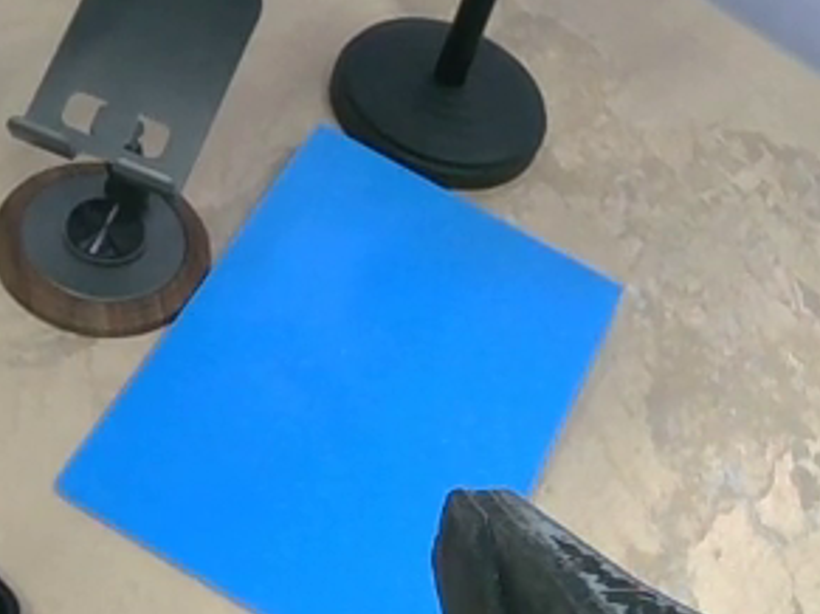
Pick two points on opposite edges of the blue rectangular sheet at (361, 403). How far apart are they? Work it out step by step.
True size: about 14.9 cm
Edge pixels: (193, 302), (505, 490)
Size in the image = sqrt((505 - 193)^2 + (490 - 302)^2) = 364 px
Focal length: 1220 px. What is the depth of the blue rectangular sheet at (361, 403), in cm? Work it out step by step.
Depth = focal length * true size / size in the image = 1220 * 14.9 / 364 = 49.9 cm
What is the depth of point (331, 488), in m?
0.473
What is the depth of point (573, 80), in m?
0.666
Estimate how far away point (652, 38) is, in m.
0.707
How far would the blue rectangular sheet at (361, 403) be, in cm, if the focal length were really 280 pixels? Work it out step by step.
Depth = focal length * true size / size in the image = 280 * 14.9 / 364 = 11.5 cm
